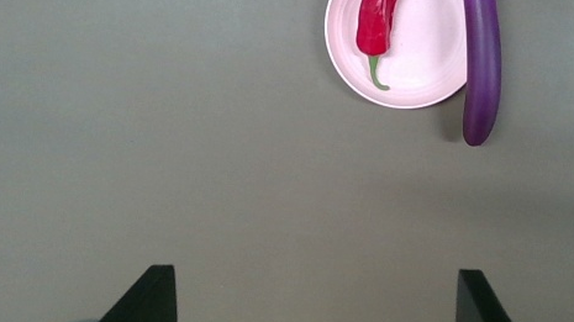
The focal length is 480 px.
Prompt: Could you tell me the side and height adjustment to line the gripper up with the chili seen at x=379, y=5? (in inches)
Response: Just 1.9 inches to the right and 6.2 inches up.

Prompt: How far past the fingertips, in the pointing direction, is the chili seen at x=379, y=5? (in inches)
Response: 16.3 inches or so.

